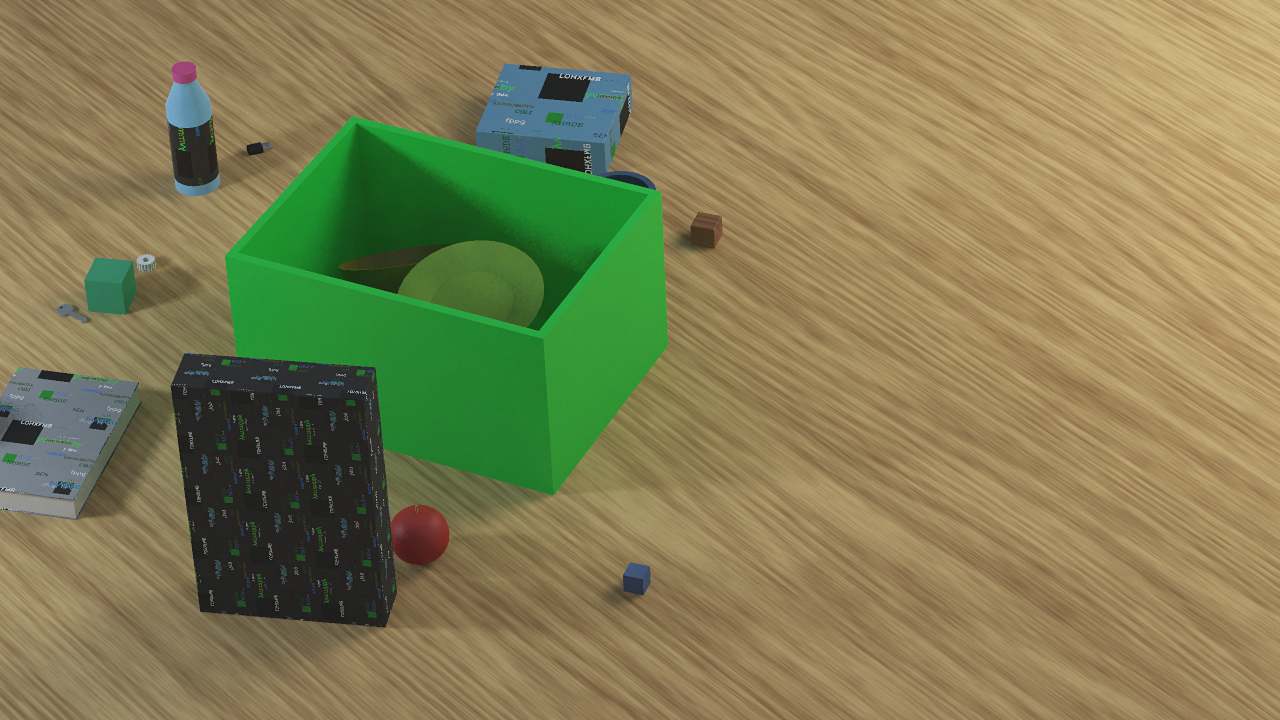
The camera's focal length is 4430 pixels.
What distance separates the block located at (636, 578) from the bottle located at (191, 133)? Around 0.95 m, point to point.
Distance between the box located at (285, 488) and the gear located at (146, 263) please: Close to 0.71 m.
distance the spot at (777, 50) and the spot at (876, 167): They're about 0.29 m apart.
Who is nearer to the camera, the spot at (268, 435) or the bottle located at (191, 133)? The nearer one is the spot at (268, 435).
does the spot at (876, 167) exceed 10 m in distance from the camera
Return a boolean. False
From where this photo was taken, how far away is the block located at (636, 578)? The block located at (636, 578) sits about 4.80 m away.
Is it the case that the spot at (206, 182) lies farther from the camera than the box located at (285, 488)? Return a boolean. True
